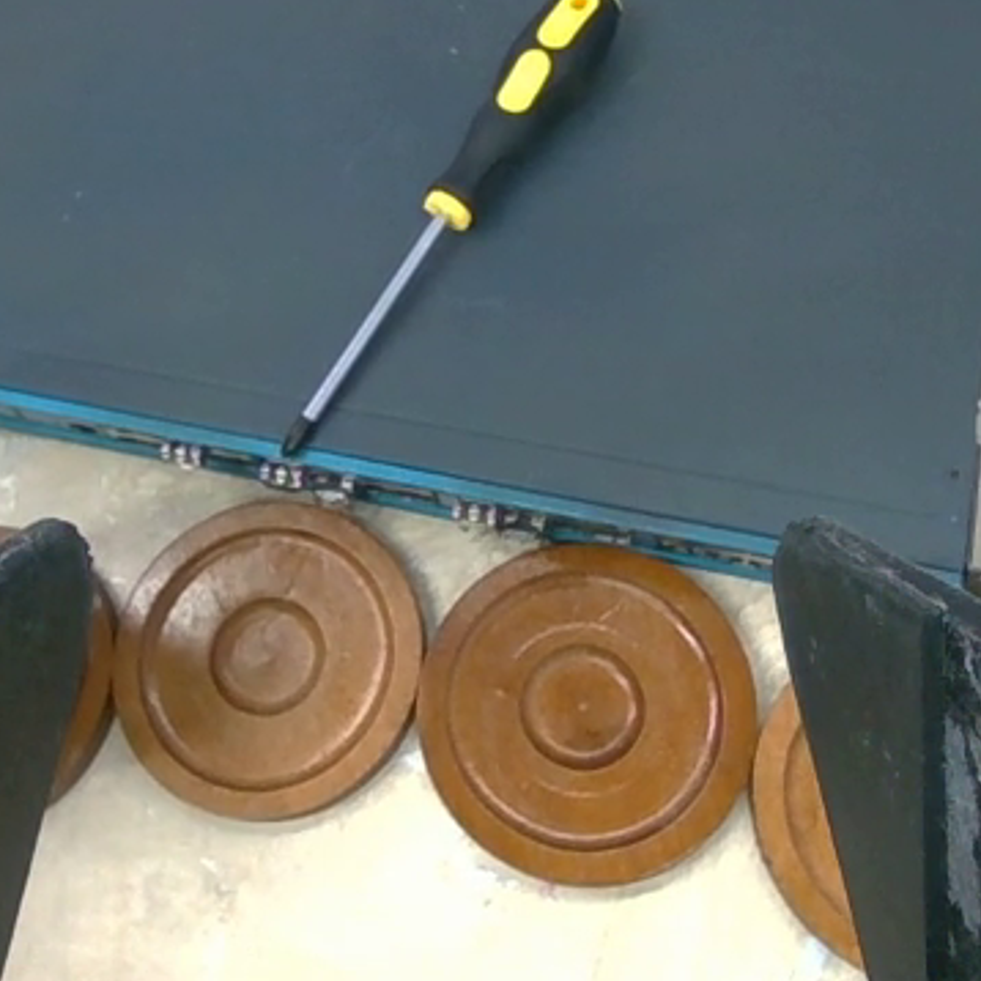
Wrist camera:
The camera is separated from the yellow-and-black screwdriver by 410 mm.
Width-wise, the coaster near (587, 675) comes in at 106 mm.
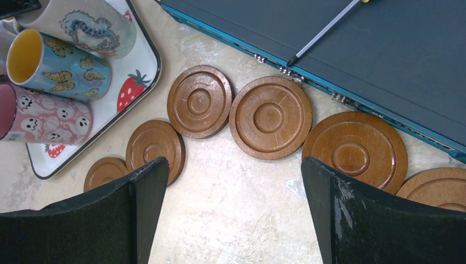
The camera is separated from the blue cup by 339 mm.
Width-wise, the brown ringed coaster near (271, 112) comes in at 108 mm.
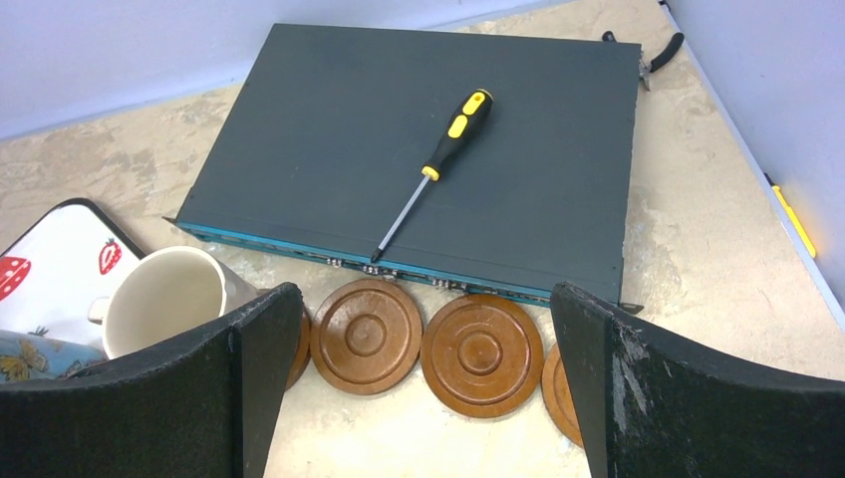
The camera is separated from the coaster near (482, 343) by 391 mm.
